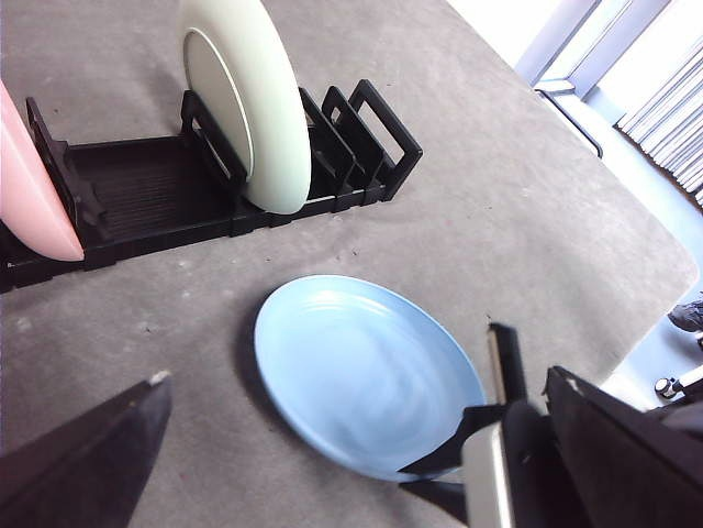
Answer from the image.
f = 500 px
Pulling the rack at 144,187 to centre it in the picture: is the leading edge its right or left side? Answer: right
Suppose the rack at 144,187 moved straight down the image without any sideways drift. Would it end up in the left half of the frame? Answer: yes
Nudging the pink plate at 33,187 so it sits nearer the image's vertical centre line means moving it which way, right or left? Answer: right
